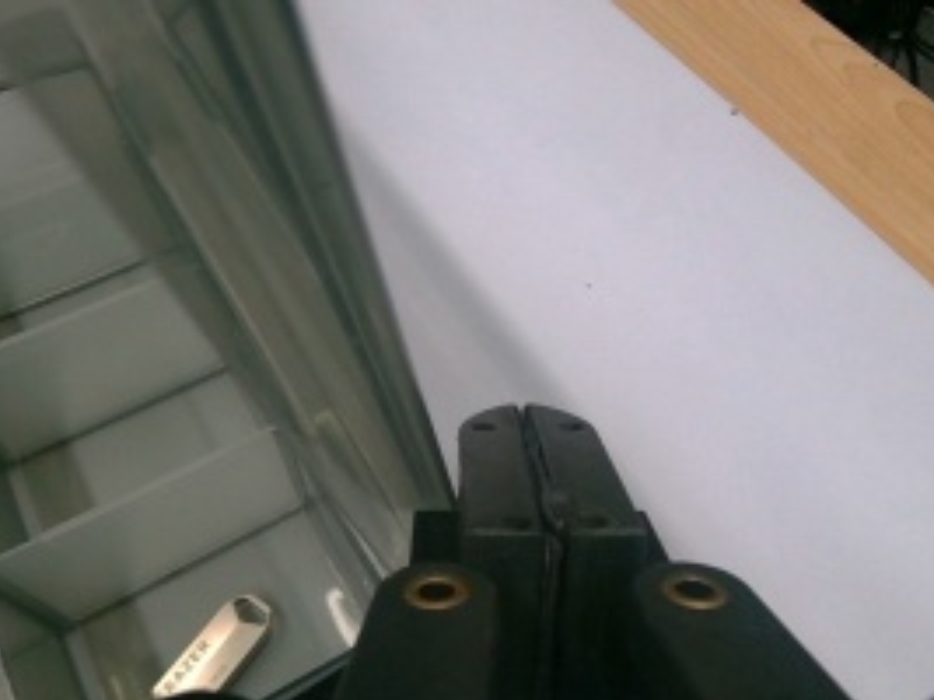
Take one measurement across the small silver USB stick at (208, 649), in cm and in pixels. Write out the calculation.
Real size: about 1.3 cm
Edge pixels: (193, 637), (236, 673)
Size in pixels = sqrt((236 - 193)^2 + (673 - 637)^2) = 56 px
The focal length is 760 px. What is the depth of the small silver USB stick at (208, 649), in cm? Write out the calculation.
Distance = focal length * real size / size in pixels = 760 * 1.3 / 56 = 17.6 cm
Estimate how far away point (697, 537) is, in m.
0.193
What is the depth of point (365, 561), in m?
0.184
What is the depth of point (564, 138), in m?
0.264
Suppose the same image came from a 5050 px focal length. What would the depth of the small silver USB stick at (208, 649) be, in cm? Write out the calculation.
Distance = focal length * real size / size in pixels = 5050 * 1.3 / 56 = 117.2 cm
